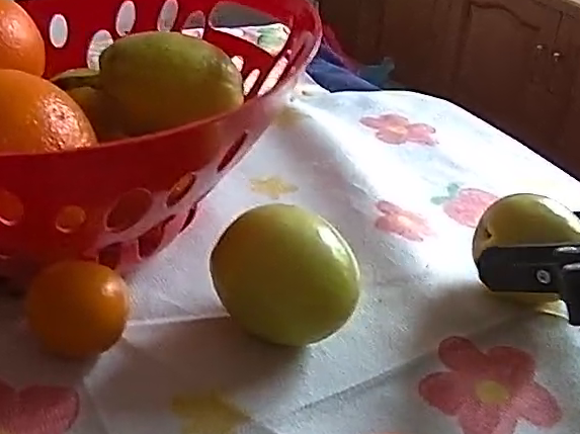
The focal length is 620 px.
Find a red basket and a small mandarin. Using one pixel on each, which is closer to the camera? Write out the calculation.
Red basket: at (53, 196), depth ~ 17.1 cm
Small mandarin: at (77, 306), depth ~ 20.4 cm
Comparison: 17.1 < 20.4
Answer: red basket
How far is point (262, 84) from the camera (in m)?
0.280
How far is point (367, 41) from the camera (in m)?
1.942
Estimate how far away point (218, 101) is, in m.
0.258
